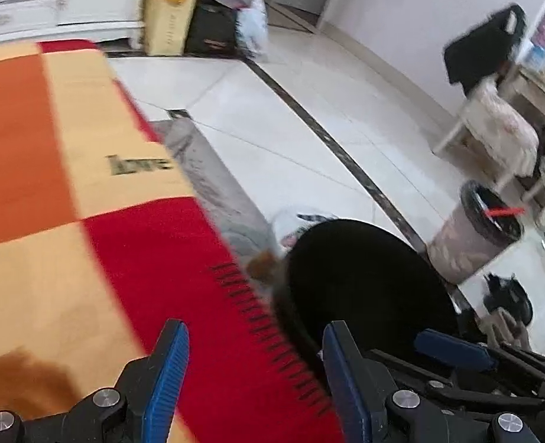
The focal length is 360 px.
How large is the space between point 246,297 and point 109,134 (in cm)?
20.8

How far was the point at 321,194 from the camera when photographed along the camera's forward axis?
1.26 meters

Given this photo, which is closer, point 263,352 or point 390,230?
point 263,352

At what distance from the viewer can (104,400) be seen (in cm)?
7.0

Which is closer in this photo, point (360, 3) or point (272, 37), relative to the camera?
point (272, 37)

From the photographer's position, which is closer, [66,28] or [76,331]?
[76,331]

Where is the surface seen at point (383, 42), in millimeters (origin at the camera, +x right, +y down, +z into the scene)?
(927, -1495, 2673)

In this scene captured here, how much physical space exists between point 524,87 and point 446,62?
2.551ft

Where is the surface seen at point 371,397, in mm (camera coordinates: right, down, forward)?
(24, 41, 77)

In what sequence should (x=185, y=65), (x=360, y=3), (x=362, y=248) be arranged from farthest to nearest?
(x=360, y=3) → (x=185, y=65) → (x=362, y=248)

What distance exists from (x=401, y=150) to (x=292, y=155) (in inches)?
29.61

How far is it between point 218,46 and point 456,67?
4.303 ft

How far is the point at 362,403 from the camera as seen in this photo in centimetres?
7.6

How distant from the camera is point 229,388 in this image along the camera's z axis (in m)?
0.20

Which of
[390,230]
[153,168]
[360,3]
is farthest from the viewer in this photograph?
[360,3]

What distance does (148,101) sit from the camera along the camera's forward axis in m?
1.31

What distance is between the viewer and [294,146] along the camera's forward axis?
1.42 metres

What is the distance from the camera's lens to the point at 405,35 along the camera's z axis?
2496mm

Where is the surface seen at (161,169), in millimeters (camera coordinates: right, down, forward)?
(-98, -47, 313)

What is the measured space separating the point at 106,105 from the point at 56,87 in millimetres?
78

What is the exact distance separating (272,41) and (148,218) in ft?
8.15

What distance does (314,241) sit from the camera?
360 millimetres

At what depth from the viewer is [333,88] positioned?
2069 mm
